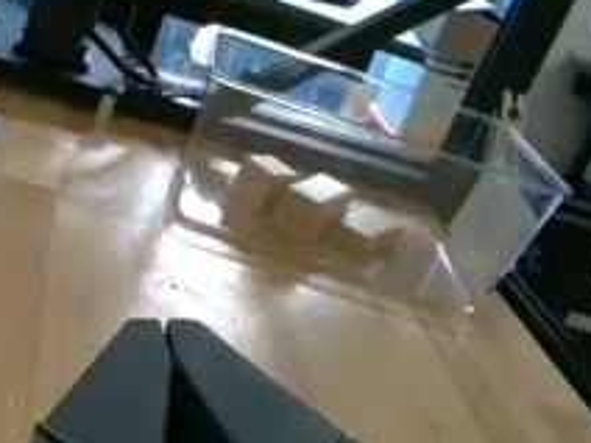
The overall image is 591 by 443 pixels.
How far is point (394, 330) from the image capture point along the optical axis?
603 mm

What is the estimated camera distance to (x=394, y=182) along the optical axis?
0.63m

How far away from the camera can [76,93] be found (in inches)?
29.00

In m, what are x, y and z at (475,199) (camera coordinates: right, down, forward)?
(0.113, -0.015, 0.637)

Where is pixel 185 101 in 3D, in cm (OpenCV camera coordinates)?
(-9.7, -10.4, 78.2)

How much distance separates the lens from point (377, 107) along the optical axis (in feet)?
2.47

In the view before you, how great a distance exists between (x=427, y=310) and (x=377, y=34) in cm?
25.4

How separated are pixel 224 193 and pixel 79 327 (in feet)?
0.69

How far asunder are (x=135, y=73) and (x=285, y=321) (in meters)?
0.32

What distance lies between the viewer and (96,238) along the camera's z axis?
0.54 metres

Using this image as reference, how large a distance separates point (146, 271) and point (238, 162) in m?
0.13

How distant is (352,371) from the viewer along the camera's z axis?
528 millimetres

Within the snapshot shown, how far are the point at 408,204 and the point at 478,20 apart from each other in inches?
10.82

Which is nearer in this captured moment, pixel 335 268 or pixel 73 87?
pixel 335 268

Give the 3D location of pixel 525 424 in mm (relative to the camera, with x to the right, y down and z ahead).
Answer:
(125, 116, 559)

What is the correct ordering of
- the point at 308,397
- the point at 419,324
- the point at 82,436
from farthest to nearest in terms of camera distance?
the point at 419,324 → the point at 308,397 → the point at 82,436

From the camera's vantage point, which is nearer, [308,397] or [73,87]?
[308,397]

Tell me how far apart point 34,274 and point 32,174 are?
0.440ft

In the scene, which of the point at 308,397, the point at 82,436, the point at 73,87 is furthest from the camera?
the point at 73,87

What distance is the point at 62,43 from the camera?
2.343 feet

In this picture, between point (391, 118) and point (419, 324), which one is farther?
point (391, 118)

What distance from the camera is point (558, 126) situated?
386.7 centimetres

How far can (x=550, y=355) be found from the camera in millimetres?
674
